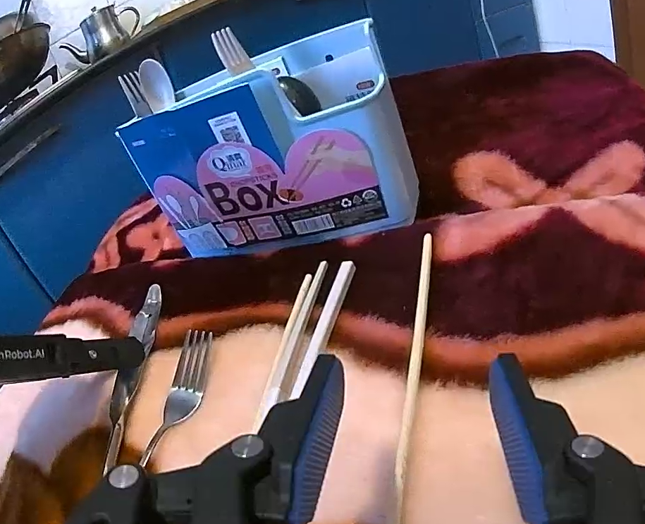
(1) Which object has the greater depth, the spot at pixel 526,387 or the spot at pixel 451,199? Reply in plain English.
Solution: Measured from the camera, the farther of the spot at pixel 526,387 and the spot at pixel 451,199 is the spot at pixel 451,199.
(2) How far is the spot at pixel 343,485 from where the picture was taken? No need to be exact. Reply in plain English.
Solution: The photo places the spot at pixel 343,485 at a depth of 15 cm.
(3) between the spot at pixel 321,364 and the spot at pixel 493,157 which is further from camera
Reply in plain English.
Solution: Comparing how far the spot at pixel 321,364 and the spot at pixel 493,157 are from the camera, the farther is the spot at pixel 493,157.
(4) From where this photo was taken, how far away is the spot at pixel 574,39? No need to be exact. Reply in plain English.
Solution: Relative to the camera, the spot at pixel 574,39 sits at a depth of 115 cm.
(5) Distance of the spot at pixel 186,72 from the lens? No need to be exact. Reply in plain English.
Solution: In this image, the depth of the spot at pixel 186,72 is roughly 68 cm.
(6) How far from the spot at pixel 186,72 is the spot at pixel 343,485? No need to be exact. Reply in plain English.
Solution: As the crow flies, the spot at pixel 343,485 to the spot at pixel 186,72 is 72 cm.
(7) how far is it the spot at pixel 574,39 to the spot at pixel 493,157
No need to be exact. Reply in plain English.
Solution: The distance from the spot at pixel 574,39 to the spot at pixel 493,157 is 132 cm.
